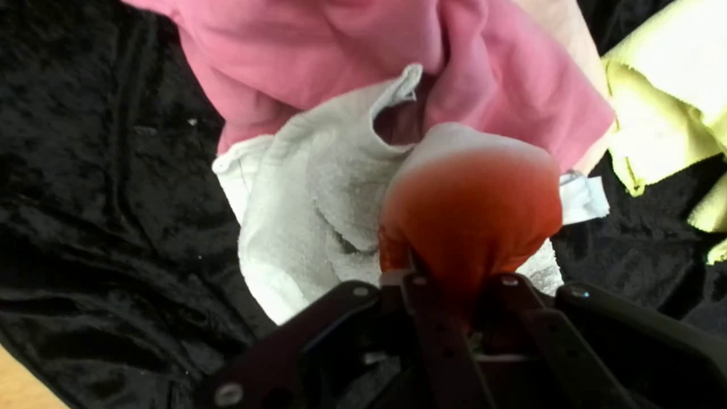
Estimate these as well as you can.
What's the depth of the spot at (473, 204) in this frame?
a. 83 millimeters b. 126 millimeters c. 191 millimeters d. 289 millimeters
b
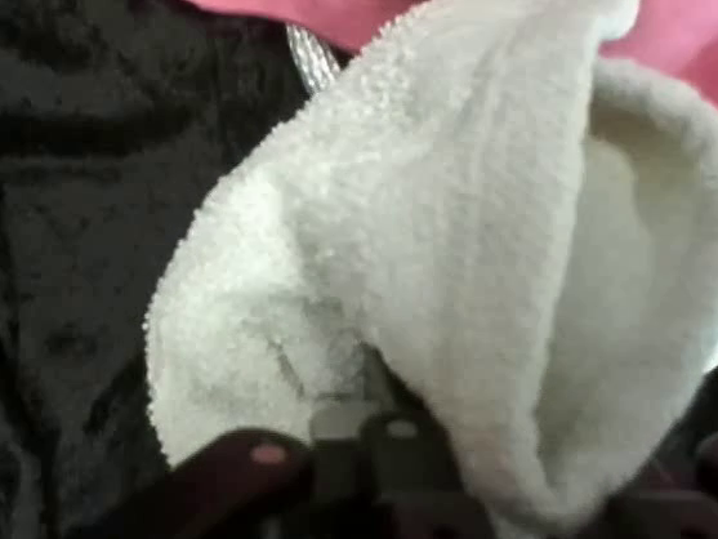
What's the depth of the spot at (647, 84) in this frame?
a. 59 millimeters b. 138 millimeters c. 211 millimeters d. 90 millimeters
b
